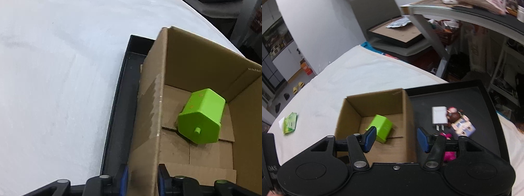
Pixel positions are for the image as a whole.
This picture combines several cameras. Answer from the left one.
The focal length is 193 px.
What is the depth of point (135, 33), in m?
0.303
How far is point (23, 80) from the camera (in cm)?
21.5
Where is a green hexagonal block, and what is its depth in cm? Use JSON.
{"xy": [201, 119], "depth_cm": 20.1}
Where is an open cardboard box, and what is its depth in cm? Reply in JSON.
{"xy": [260, 126], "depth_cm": 20.0}
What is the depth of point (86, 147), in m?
0.203
